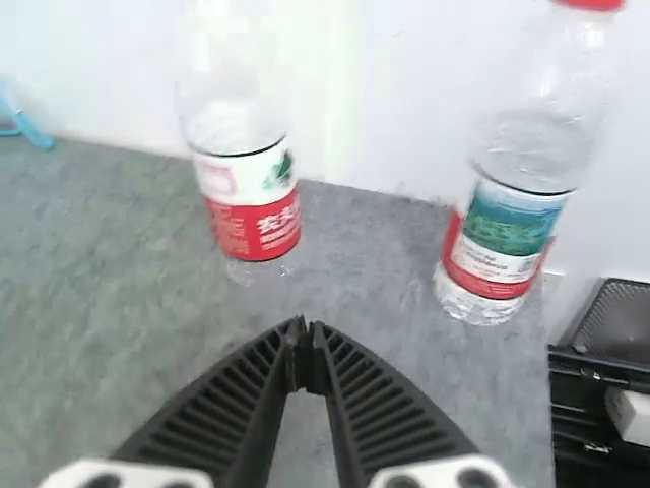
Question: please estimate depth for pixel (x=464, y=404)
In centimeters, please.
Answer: approximately 25.7 centimeters

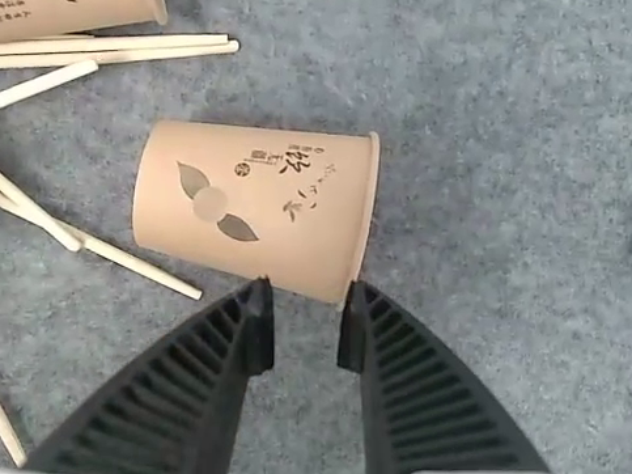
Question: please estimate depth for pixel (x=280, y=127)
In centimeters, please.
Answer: approximately 27.6 centimeters

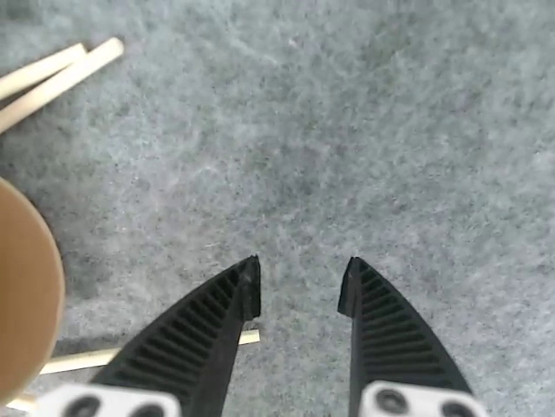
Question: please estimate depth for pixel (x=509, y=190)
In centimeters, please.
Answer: approximately 14.1 centimeters

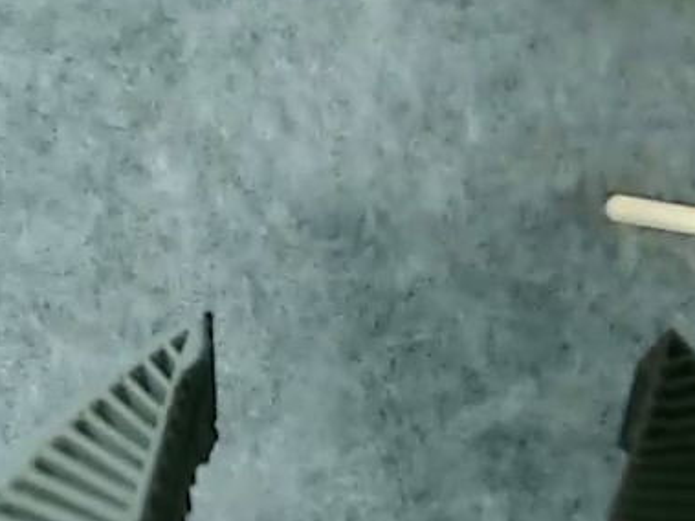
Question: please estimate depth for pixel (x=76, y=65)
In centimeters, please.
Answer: approximately 15.8 centimeters

